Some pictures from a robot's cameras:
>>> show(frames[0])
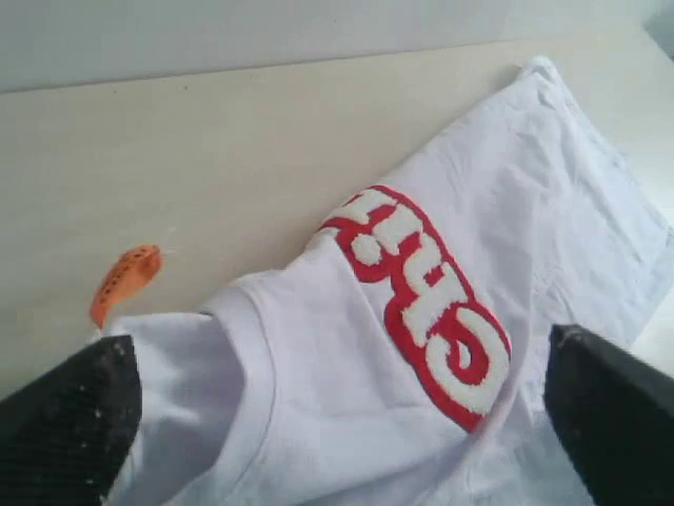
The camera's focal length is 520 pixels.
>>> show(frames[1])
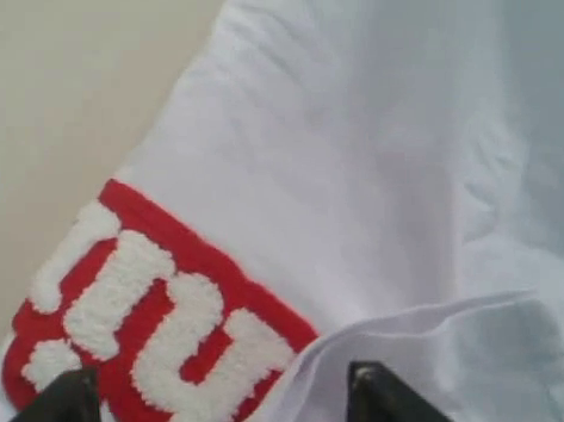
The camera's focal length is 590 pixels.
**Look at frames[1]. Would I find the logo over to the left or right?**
left

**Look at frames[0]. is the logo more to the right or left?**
right

